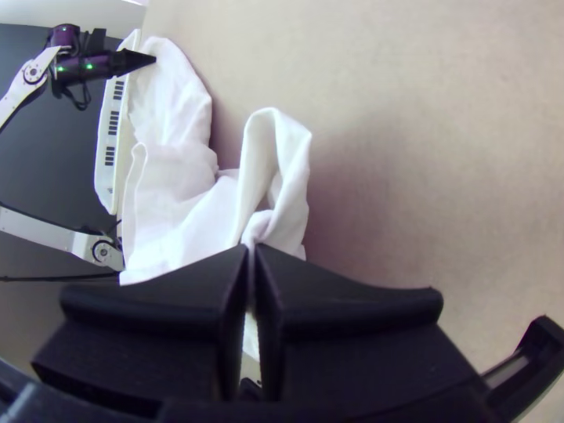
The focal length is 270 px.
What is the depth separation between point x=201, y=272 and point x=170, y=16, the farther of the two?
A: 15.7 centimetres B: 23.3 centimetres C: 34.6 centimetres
C: 34.6 centimetres
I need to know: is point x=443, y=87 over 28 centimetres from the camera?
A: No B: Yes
A: No
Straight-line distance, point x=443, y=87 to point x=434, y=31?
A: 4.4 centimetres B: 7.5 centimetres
A: 4.4 centimetres
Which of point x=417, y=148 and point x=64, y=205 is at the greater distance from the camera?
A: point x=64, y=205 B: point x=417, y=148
A: point x=64, y=205
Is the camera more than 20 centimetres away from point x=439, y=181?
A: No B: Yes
A: No
